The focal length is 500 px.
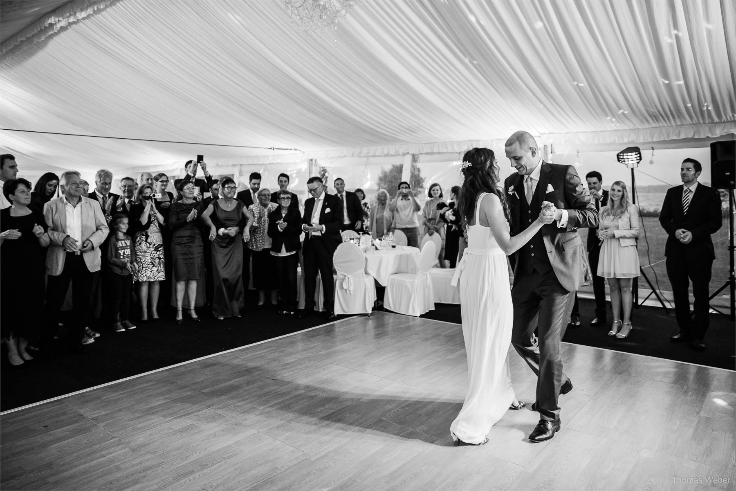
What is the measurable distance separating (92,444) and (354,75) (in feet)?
17.7

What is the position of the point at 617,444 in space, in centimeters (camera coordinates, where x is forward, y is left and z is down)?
(266, -134, 107)

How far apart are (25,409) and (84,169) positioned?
46.7 feet

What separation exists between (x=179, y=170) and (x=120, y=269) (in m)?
9.32

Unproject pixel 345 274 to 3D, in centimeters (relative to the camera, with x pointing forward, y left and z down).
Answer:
(593, 27, 34)

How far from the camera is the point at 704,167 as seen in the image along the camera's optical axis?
6660 millimetres

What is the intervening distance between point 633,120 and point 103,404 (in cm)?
675

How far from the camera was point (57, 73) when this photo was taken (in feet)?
26.0

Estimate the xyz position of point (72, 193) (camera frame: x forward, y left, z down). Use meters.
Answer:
(4.50, 2.68, -0.47)

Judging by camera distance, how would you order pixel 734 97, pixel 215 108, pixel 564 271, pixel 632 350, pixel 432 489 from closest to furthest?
pixel 432 489, pixel 564 271, pixel 632 350, pixel 734 97, pixel 215 108

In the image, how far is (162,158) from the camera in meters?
13.4

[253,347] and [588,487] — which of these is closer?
[588,487]

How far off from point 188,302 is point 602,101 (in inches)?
220

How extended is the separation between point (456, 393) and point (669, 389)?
1.52 metres

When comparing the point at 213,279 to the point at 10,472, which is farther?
the point at 213,279

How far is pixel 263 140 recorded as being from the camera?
412 inches

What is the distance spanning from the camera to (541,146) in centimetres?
775

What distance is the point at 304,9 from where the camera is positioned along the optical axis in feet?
16.5

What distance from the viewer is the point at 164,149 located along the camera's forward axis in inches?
476

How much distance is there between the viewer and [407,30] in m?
5.47

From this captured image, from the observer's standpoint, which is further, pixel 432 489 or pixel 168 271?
pixel 168 271

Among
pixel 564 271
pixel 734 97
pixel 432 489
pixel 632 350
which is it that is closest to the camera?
pixel 432 489

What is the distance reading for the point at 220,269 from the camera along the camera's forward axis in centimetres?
595
